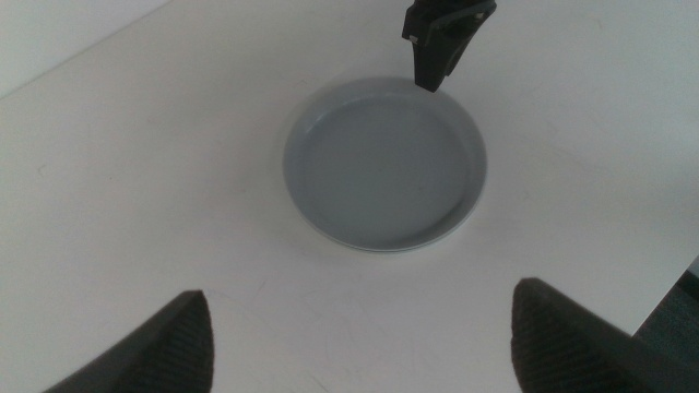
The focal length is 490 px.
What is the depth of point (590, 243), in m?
0.431
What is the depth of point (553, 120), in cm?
50.1
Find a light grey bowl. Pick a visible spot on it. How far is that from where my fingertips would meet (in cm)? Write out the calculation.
Where the fingertips would meet: pixel (370, 317), depth ≈ 11.9 cm
Light grey bowl: pixel (384, 151), depth ≈ 49.1 cm
Forward = object depth - fingertip depth = 49.1 - 11.9 = 37.2 cm
Right of the fingertips ≈ 2.6 cm
Down from the fingertips ≈ -7.6 cm
Straight-line distance = sqrt(forward^2 + right^2 + down^2) = sqrt(37.2^2 + 2.6^2 + (-7.6)^2) = 38.1 cm
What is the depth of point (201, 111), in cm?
53.3
